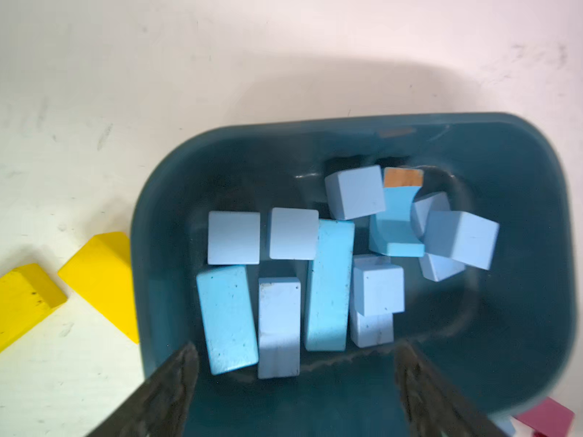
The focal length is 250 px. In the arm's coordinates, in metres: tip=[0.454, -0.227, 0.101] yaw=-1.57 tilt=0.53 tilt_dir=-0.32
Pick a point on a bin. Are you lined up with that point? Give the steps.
Bin: at (518, 188)
Where the gripper would land: (277, 298)
Gap right in the image ~ 0.168 m
Gap up in the image ~ 0.070 m
Image right, in the arm's axes = (cos(yaw), sin(yaw)) = (cos(-1.57), sin(-1.57)) = (0.001, -1.000)
Image up, in the arm's axes = (-sin(yaw), cos(yaw)) = (1.000, 0.001)
Move = gap right * image right + gap up * image up = 0.168 * (0.001, -1.000) + 0.070 * (1.000, 0.001) = (0.070, -0.168) m
Target = tip + move = (0.454, -0.227) + (0.070, -0.168) = (0.524, -0.395) m
Distance to move = sqrt(0.070**2 + (-0.168)**2) = 0.182 m
Lined up (within 0.02 m)? 0.182 >= 0.02, so no
